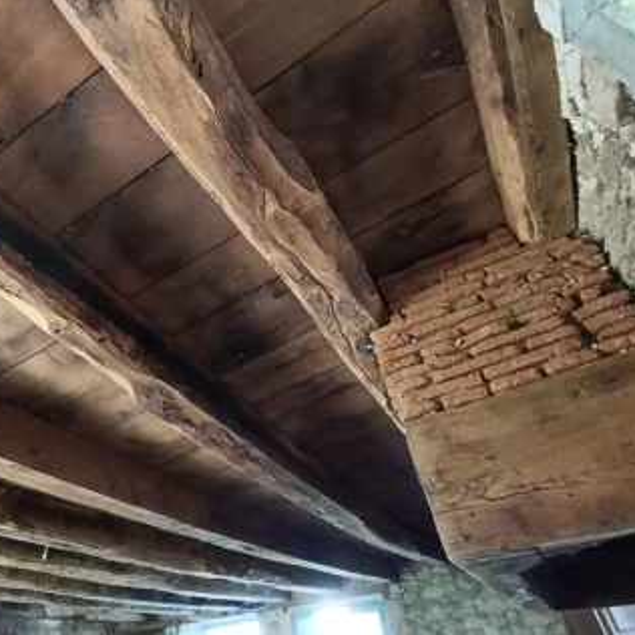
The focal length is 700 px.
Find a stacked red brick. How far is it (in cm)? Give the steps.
Position in the image: (501, 320)
Opposite edges: (378, 348), (627, 292)
Span in pixels = √((627 − 378)² + (348 − 292)²) = 255 px
True span ≈ 60.0 cm
Depth = focal length × true span ÷ span in pixels = 700 × 60.0 ÷ 255 = 164.7 cm
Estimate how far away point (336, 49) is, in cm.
135.1
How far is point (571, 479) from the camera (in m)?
1.456
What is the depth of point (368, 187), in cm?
167.0
